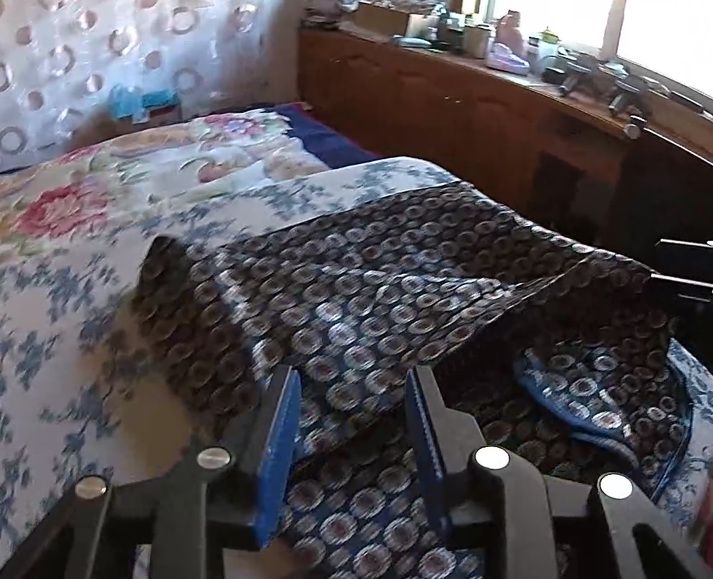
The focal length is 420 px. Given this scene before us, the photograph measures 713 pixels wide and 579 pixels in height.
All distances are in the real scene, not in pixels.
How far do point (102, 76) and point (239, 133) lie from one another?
949mm

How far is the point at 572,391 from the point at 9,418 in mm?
371

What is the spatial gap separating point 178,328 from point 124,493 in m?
0.210

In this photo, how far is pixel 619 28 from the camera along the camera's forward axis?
1.137m

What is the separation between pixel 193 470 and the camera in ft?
0.233

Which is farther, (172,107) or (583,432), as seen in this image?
(172,107)

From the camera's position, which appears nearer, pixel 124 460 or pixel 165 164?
pixel 124 460

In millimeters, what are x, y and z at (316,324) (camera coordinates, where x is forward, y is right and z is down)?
(250, -24, 21)

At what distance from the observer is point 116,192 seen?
940 millimetres

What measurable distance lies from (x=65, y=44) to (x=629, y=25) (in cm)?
235.9

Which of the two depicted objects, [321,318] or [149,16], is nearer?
[321,318]

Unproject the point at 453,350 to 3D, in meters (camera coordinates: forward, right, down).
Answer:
(0.234, 0.055, 0.035)

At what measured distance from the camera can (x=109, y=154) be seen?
107.5 centimetres

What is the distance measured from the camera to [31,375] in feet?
0.744

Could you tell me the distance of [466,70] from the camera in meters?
1.309

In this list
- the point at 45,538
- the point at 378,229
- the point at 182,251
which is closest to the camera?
the point at 45,538

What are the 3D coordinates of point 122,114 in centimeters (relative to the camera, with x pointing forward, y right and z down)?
(154.9, -105.7, -77.8)

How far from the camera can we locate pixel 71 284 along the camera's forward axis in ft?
0.975

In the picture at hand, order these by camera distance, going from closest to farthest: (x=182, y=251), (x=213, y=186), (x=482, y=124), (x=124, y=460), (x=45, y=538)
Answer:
(x=45, y=538), (x=124, y=460), (x=182, y=251), (x=213, y=186), (x=482, y=124)

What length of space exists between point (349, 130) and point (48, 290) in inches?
73.25

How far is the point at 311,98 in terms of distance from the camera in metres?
2.100

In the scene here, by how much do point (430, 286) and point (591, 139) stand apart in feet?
3.690

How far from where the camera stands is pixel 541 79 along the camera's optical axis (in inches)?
50.59
